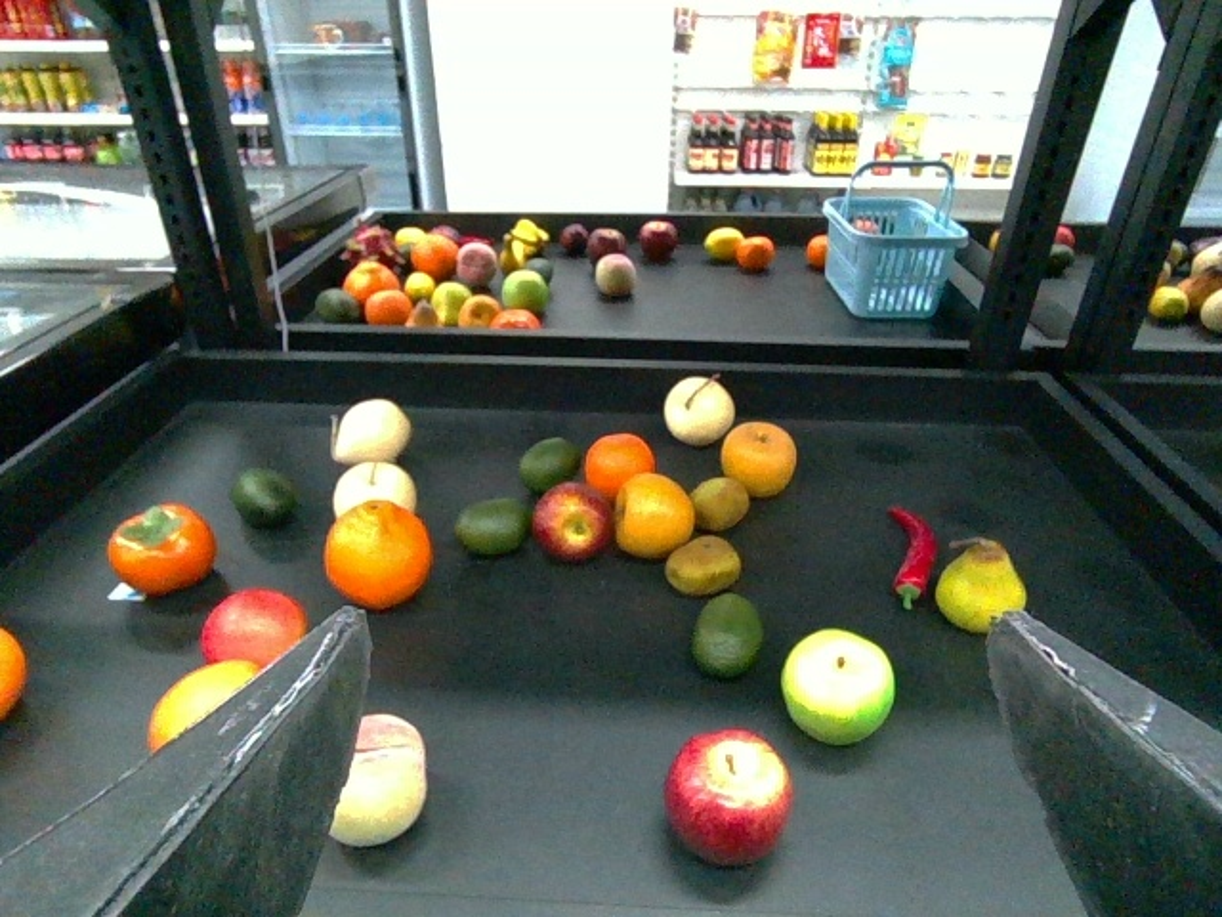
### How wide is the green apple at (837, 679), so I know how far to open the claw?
About 8.3 cm.

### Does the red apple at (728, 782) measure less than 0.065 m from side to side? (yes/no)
no

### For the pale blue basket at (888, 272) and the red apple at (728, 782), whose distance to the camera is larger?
The pale blue basket, it's more distant.

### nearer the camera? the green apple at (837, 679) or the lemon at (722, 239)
The green apple, by the look of it.

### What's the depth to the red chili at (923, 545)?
Close to 76.9 cm.

